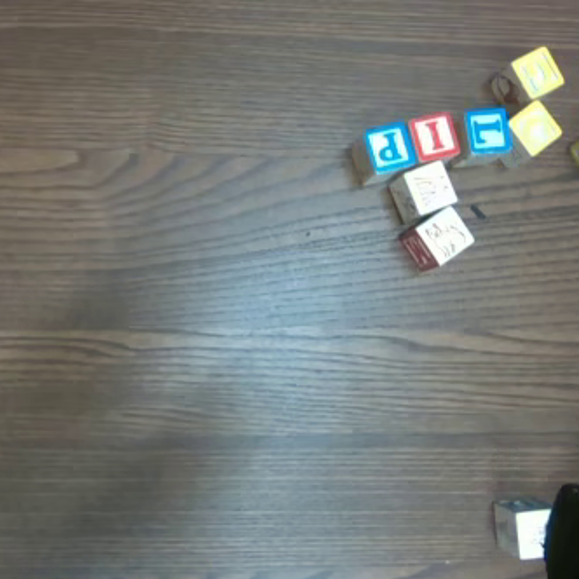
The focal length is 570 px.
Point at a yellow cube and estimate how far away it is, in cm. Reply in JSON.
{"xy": [529, 79], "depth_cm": 38.9}
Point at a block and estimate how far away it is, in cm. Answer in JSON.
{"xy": [440, 236], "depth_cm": 37.5}
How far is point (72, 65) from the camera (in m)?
0.389
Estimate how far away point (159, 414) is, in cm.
37.9
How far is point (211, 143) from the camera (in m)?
0.395
